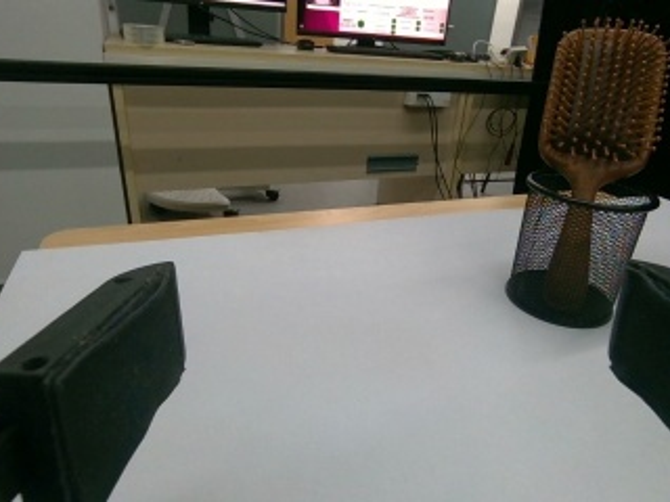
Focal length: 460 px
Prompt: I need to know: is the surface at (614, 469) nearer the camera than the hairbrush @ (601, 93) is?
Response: yes

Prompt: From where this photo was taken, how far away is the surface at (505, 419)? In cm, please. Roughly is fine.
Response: ~25 cm

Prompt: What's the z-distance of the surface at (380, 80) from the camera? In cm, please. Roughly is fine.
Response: ~120 cm

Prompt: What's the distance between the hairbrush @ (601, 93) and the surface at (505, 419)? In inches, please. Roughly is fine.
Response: ~10 in

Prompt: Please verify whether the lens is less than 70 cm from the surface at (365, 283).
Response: yes

